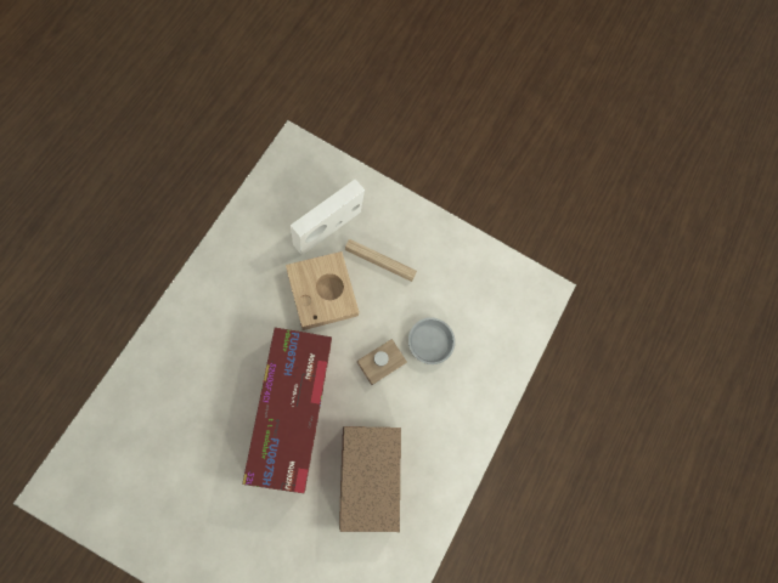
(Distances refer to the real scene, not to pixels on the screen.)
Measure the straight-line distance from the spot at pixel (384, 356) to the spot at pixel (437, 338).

97 millimeters

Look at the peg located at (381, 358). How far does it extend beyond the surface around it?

10 millimeters

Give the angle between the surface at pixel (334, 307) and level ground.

0 deg

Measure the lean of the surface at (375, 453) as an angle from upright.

90 deg

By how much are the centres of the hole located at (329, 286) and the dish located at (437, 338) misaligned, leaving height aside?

183 millimeters

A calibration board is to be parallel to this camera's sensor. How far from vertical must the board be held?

74 deg

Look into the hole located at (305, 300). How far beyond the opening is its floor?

6 millimeters

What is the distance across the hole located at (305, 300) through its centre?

19 millimeters

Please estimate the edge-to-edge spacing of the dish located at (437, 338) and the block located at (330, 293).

86 millimeters

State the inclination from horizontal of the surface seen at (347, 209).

89 deg

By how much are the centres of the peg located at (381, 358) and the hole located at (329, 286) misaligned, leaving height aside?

140 millimeters

